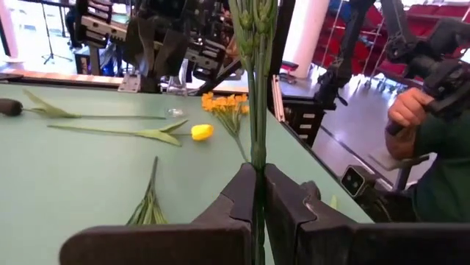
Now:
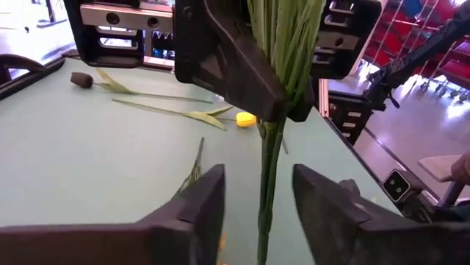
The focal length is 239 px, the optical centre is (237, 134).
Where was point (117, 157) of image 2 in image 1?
[55, 192]
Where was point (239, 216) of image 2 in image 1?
hidden
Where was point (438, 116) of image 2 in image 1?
[382, 110]
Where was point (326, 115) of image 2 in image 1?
[282, 120]
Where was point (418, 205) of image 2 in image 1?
[374, 196]
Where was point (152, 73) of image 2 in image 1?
[96, 93]
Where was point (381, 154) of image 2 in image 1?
[339, 150]
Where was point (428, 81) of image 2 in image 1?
[370, 79]
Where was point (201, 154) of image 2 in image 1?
[155, 175]
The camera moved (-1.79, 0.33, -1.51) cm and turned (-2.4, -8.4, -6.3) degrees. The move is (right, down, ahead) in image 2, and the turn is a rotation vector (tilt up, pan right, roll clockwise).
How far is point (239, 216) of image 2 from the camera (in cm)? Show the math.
Match in image 1: hidden, so can't triangulate
Depth ≈ 33.6 cm
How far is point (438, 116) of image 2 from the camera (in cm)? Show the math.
Match in image 1: (382, 110)
Lens distortion: small
Without the rotation = (382, 110) rotated by (2.4, 8.4, 6.3) degrees = (438, 117)
Parallax in y = 117 - 116 = 1 px, too small to triangulate
Depth ≈ 358.2 cm
